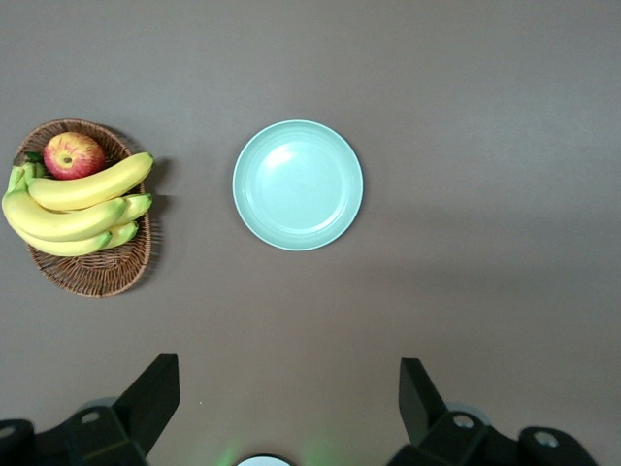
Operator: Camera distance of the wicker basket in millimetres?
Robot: Somewhere near 621 millimetres.
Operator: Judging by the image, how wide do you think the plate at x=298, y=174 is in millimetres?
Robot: About 198 millimetres, judging by the image.
